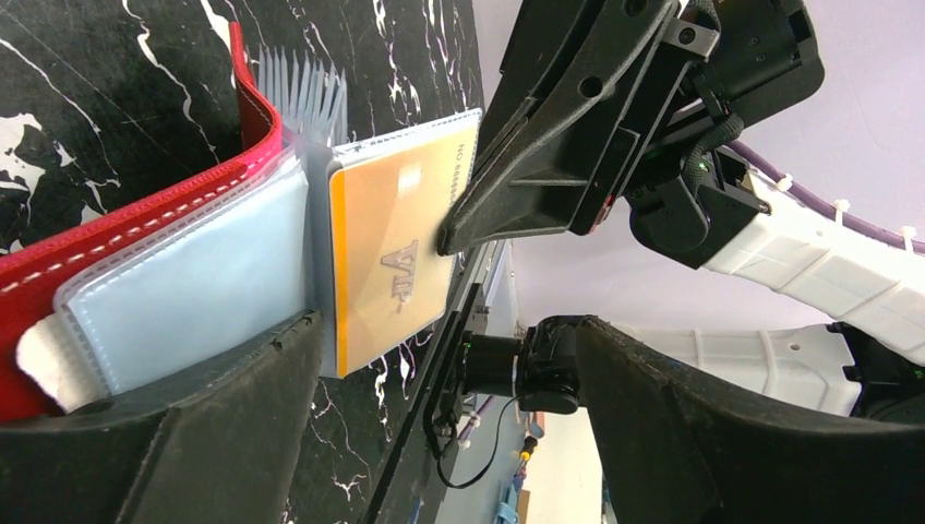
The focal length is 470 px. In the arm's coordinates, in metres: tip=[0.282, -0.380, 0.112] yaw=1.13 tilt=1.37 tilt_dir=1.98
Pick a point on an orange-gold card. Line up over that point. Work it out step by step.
Orange-gold card: pixel (396, 191)
Going straight down, the gripper lands at: (370, 318)
Offset right in the picture: about -0.017 m (measured in the arm's xy plane; from this camera angle, the point appears right of the landing spot)
Offset up in the picture: about 0.039 m
Picture right, in the arm's axes = (cos(yaw), sin(yaw)) = (cos(1.13), sin(1.13)) = (0.427, 0.904)
Picture up, in the arm's axes = (-sin(yaw), cos(yaw)) = (-0.904, 0.427)
Move = offset right * picture right + offset up * picture up = -0.017 * (0.427, 0.904) + 0.039 * (-0.904, 0.427) = (-0.043, 0.001) m
New position = tip + move = (0.282, -0.380) + (-0.043, 0.001) = (0.239, -0.379) m
Length of the move = sqrt((-0.043)^2 + 0.001^2) = 0.043 m
Lined up to begin with (within 0.02 m)? 0.043 >= 0.02, so no
